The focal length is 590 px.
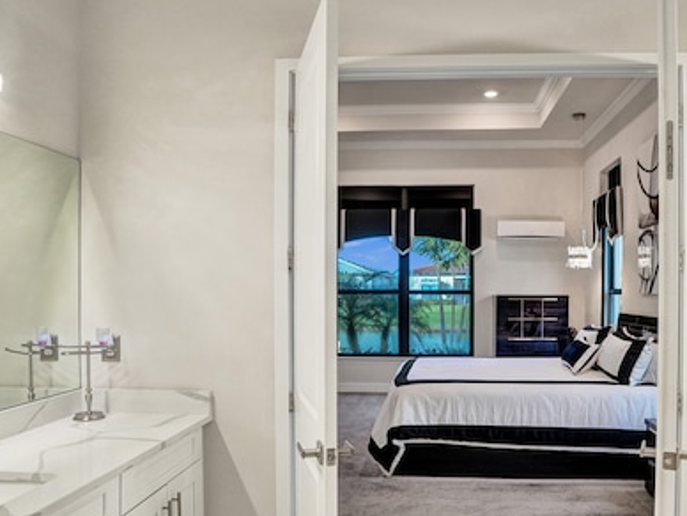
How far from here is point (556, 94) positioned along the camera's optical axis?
17.7 feet

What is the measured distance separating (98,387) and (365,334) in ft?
16.6

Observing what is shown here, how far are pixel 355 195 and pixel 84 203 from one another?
489 cm

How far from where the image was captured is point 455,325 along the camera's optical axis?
7.31 meters

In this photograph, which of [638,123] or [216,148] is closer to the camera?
[216,148]

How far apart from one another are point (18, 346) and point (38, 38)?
47.8 inches

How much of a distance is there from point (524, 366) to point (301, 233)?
3596mm

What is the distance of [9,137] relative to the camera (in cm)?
236

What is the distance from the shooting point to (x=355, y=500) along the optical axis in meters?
3.73

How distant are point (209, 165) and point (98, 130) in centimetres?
52

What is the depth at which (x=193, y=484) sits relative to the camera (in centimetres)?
246

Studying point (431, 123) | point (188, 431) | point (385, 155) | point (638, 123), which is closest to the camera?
point (188, 431)

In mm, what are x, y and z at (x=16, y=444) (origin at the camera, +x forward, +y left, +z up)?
(2135, 1130, -653)

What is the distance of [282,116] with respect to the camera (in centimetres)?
256

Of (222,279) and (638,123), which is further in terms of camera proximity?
(638,123)

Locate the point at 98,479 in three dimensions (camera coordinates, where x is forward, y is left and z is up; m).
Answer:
(1.76, 0.71, -0.65)

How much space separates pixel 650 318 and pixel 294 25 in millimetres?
3809

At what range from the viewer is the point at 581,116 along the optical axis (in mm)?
6016

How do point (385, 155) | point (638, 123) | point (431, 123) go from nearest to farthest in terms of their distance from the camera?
point (638, 123), point (431, 123), point (385, 155)

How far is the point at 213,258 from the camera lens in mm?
2609

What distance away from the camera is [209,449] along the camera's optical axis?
259cm

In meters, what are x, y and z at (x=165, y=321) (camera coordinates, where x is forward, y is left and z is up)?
(2.63, 0.76, -0.28)

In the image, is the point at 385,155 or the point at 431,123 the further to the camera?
the point at 385,155
